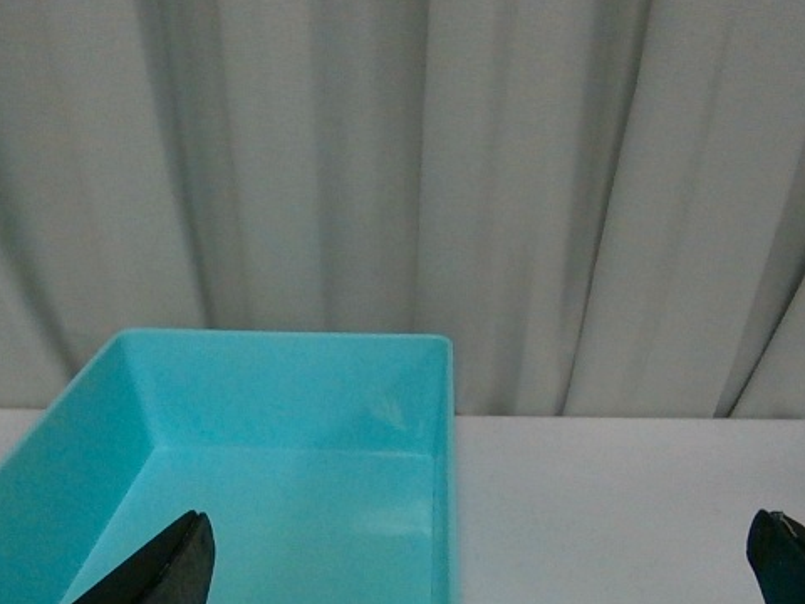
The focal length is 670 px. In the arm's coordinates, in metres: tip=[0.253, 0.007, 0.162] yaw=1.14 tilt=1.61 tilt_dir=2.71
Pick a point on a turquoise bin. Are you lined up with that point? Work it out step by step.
Turquoise bin: pixel (309, 442)
Spot straight below the gripper: below the picture
Offset right in the picture ≈ -0.082 m
Offset up in the picture ≈ 0.366 m
Picture right, in the arm's axes = (cos(yaw), sin(yaw)) = (cos(1.14), sin(1.14)) = (0.418, 0.909)
Picture up, in the arm's axes = (-sin(yaw), cos(yaw)) = (-0.909, 0.418)
Move = offset right × picture right + offset up × picture up = -0.082 × (0.418, 0.909) + 0.366 × (-0.909, 0.418) = (-0.367, 0.078) m
New position = tip + move = (0.253, 0.007) + (-0.367, 0.078) = (-0.114, 0.085) m
Distance to move = √((-0.367)² + 0.078²) = 0.375 m
Lined up (within 0.02 m)? 0.375 ≥ 0.02, so no
